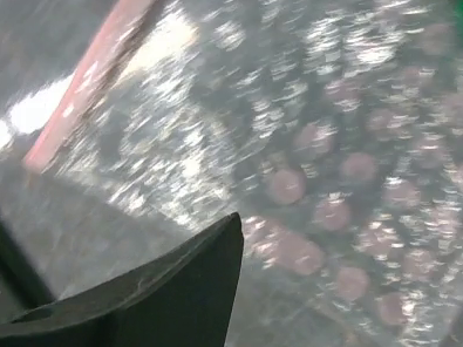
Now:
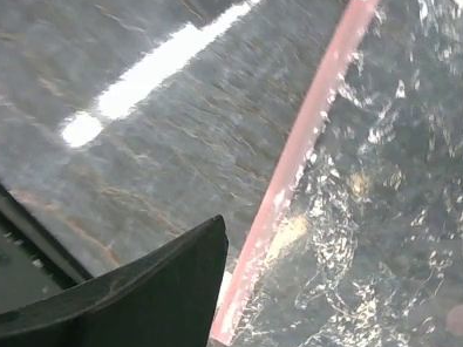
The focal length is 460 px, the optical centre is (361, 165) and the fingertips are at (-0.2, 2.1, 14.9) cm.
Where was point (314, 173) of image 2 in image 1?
[153, 19]
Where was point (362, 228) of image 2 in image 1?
[194, 79]
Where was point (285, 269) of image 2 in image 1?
[113, 106]
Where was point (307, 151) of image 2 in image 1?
out of view
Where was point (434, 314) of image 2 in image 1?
[255, 174]
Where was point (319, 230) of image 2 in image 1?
[152, 74]
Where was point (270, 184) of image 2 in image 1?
[108, 21]
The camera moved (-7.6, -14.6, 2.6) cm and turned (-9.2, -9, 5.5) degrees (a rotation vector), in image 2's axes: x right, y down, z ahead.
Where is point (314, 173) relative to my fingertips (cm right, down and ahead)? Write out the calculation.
Same point in image 1: (153, 19)
Lens distortion: small
Corrected for the turn = (153, 19) rotated by (9.2, 9, -5.5) degrees = (209, -38)
Parallax in y = -38 − 173 = -211 px
Pixels from centre = -38 − 165 = -203 px
Depth = (focal length × move down − pixels from centre × move ahead) / parallax = (460 × (-14.6) − (-203) × 2.6) / (-211) = (-6716 − (-527.8)) / (-211) = -6188.2 / (-211) = 29.3 cm
Right of the camera = (x − centre x) × depth / focal length = (314 − 361) × 29.3 / 460 = -3.0 cm
Down from the camera = (y − centre y) × depth / focal length = (173 − 165) × 29.3 / 460 = 0.5 cm
From the fingertips = (right, down, depth) − fingertips = (-3.0, 0.5, 29.3) − (-0.2, 2.1, 14.9) = (-2.8, -1.6, 14.4) cm
Is that point where the fingertips would close? no
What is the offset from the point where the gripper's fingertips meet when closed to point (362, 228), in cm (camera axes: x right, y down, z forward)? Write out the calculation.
Same point in image 1: (194, 79)
Lens distortion: small
Corrected for the turn = (194, 79) rotated by (9.2, 9, -5.5) degrees = (256, 19)
Parallax in y = 19 − 228 = -209 px
Pixels from centre = 19 − 165 = -146 px
Depth = (focal length × move down − pixels from centre × move ahead) / parallax = (460 × (-14.6) − (-146) × 2.6) / (-209) = (-6716 − (-379.6)) / (-209) = -6336.4 / (-209) = 30.3 cm
Right of the camera = (x − centre x) × depth / focal length = (362 − 361) × 30.3 / 460 = 0.1 cm
Down from the camera = (y − centre y) × depth / focal length = (228 − 165) × 30.3 / 460 = 4.1 cm
From the fingertips = (right, down, depth) − fingertips = (0.1, 4.1, 30.3) − (-0.2, 2.1, 14.9) = (0.3, 2.0, 15.4) cm
Is that point where the fingertips would close? no
